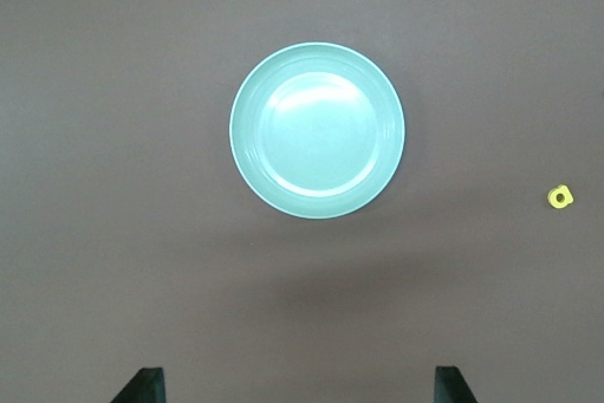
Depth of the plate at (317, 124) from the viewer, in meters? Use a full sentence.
The camera sees the plate at (317, 124) at a depth of 0.532 meters.

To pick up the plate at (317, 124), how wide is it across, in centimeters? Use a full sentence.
The width of the plate at (317, 124) is 19.6 centimeters.

